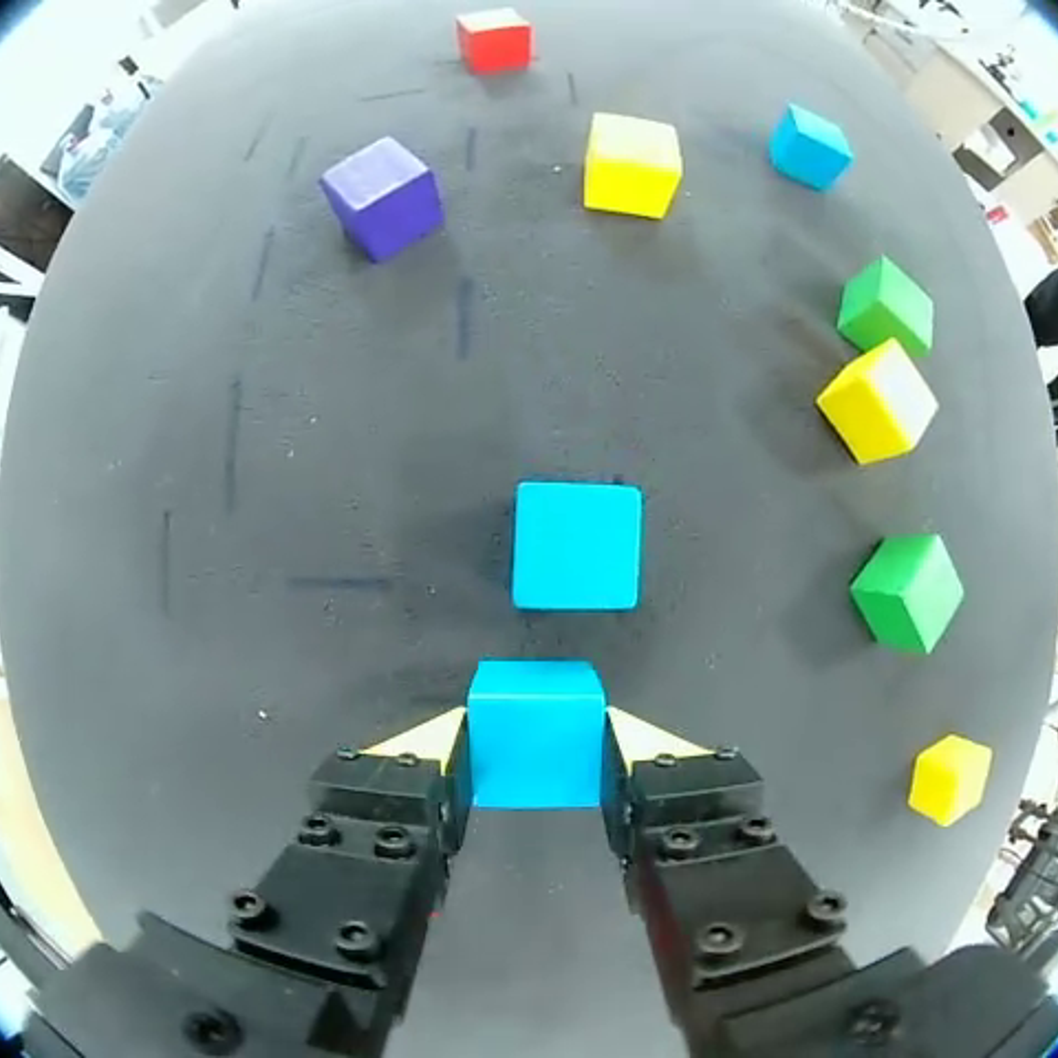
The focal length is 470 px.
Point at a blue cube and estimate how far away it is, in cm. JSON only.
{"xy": [574, 530], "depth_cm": 11.0}
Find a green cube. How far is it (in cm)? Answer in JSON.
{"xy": [907, 594], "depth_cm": 11.4}
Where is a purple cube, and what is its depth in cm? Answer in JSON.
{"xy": [384, 192], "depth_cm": 11.1}
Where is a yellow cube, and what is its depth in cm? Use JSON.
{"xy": [633, 153], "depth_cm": 11.4}
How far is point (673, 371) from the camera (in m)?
0.142
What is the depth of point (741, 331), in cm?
14.4
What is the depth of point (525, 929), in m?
0.135
